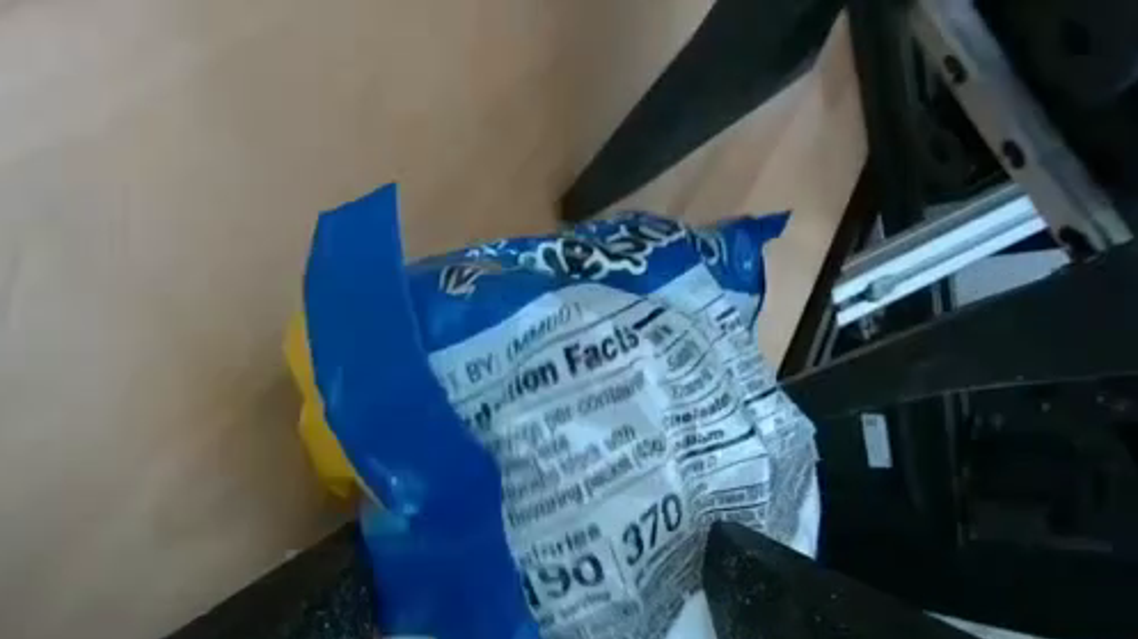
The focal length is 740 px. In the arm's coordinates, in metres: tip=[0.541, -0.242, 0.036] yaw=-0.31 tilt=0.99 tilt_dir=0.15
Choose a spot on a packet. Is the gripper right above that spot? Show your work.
Packet: at (548, 411)
Spot straight below the gripper: (539, 548)
Error right in the picture: about -0.011 m
Error up in the picture: about 0.020 m
Picture right, in the arm's axes = (cos(yaw), sin(yaw)) = (cos(-0.31), sin(-0.31)) = (0.952, -0.305)
Picture up, in the arm's axes = (-sin(yaw), cos(yaw)) = (0.305, 0.952)
Move = error right * picture right + error up * picture up = -0.011 * (0.952, -0.305) + 0.020 * (0.305, 0.952) = (-0.004, 0.022) m
Target = tip + move = (0.541, -0.242) + (-0.004, 0.022) = (0.537, -0.220) m
Length of the move = sqrt((-0.004)^2 + 0.022^2) = 0.022 m
Lined up (within 0.02 m)? 0.022 >= 0.02, so no
